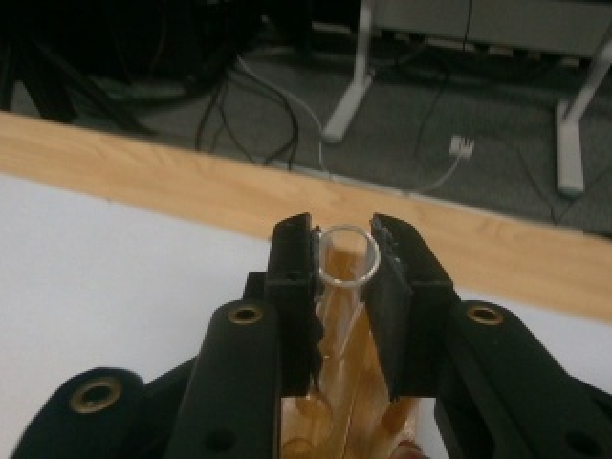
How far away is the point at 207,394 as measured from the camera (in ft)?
0.18

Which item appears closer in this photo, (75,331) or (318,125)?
(75,331)

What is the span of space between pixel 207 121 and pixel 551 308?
140.3cm

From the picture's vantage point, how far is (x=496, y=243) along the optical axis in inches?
12.84

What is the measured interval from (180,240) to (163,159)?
0.13 metres

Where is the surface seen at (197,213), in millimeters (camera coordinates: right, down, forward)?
(-90, -14, 345)

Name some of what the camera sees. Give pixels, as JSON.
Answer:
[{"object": "clear tube", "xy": [345, 257]}]

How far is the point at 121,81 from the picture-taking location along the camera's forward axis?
4.761 feet

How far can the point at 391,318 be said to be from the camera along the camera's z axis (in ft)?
0.27

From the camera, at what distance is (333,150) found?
1.40m

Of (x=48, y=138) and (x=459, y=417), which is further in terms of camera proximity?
(x=48, y=138)

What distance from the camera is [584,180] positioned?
51.97 inches

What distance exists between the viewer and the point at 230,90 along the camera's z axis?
1640 millimetres

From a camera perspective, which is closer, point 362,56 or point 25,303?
point 25,303

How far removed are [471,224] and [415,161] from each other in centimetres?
107.9

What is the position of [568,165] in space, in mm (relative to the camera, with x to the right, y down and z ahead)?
(819, -200, 1301)

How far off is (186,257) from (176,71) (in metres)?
1.36

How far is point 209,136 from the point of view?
4.764ft
